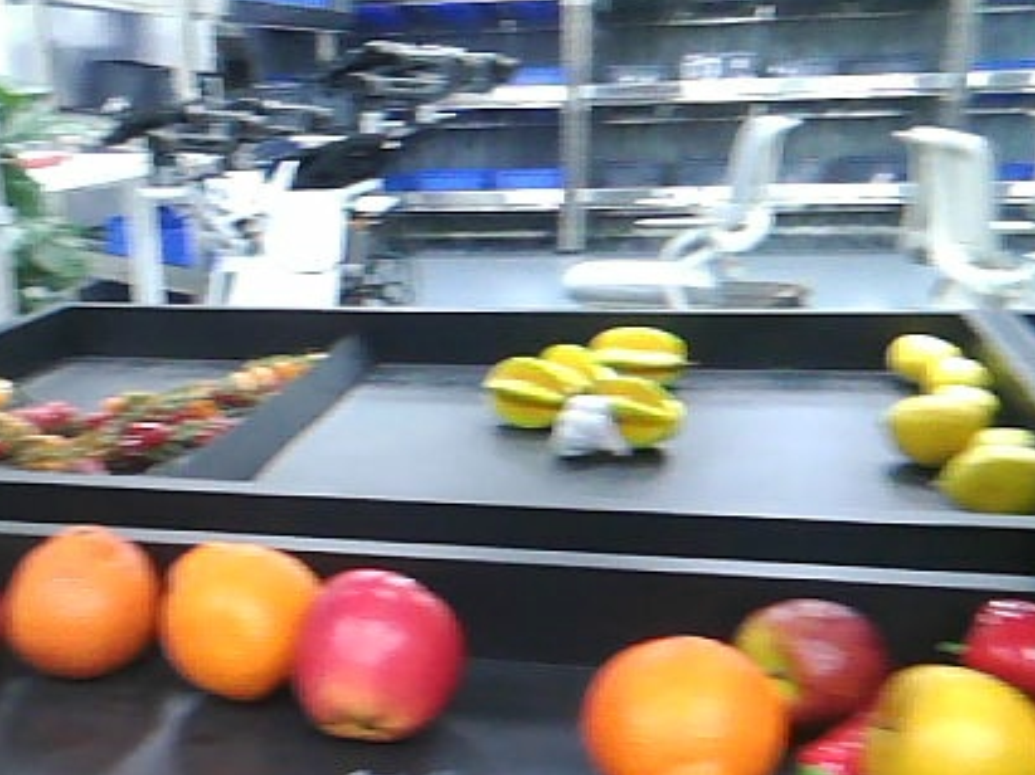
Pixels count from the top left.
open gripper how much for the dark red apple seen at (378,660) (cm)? 9.1 centimeters
